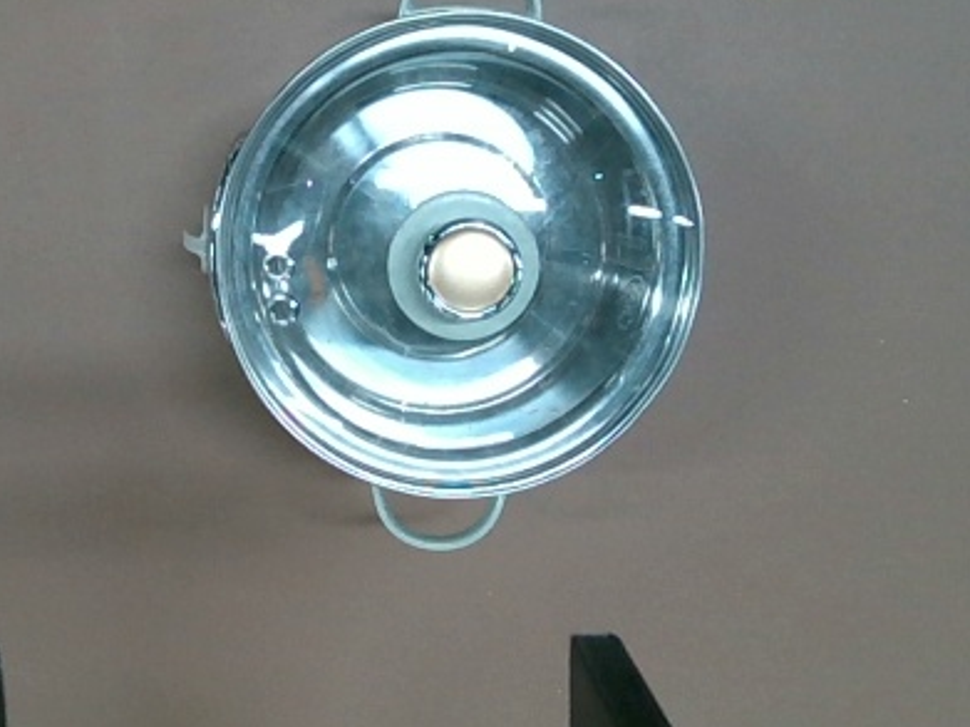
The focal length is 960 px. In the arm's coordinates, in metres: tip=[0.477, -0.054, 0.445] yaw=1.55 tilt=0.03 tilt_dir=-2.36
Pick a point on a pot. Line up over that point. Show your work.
Pot: pixel (460, 281)
Where the gripper would land: (338, 344)
Gap right in the picture ≈ 0.057 m
Gap up in the picture ≈ 0.043 m
Picture right, in the arm's axes = (cos(yaw), sin(yaw)) = (cos(1.55), sin(1.55)) = (0.021, 1.000)
Picture up, in the arm's axes = (-sin(yaw), cos(yaw)) = (-1.000, 0.021)
Move = gap right × picture right + gap up × picture up = 0.057 × (0.021, 1.000) + 0.043 × (-1.000, 0.021) = (-0.042, 0.058) m
Target = tip + move = (0.477, -0.054) + (-0.042, 0.058) = (0.435, 0.004) m
Distance to move = √((-0.042)² + 0.058²) = 0.072 m
Lined up before moving (within 0.02 m)? 0.072 ≥ 0.02, so no
